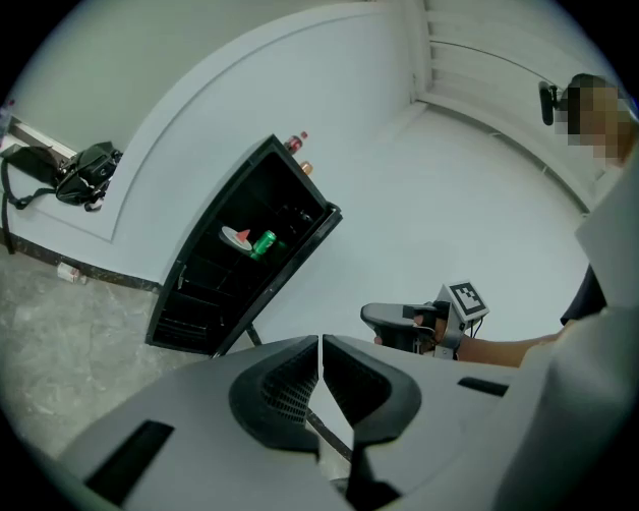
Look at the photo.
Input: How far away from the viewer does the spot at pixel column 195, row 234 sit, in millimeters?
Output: 440 mm.
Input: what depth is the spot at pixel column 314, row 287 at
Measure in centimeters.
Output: It's about 101.7 cm away.
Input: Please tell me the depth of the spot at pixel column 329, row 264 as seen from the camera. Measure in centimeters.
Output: 101.3 cm, roughly.
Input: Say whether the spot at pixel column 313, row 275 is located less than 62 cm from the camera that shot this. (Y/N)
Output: N
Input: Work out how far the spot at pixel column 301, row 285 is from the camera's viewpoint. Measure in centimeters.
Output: The spot at pixel column 301, row 285 sits about 104.7 cm away.
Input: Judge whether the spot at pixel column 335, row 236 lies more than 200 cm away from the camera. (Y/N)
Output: N
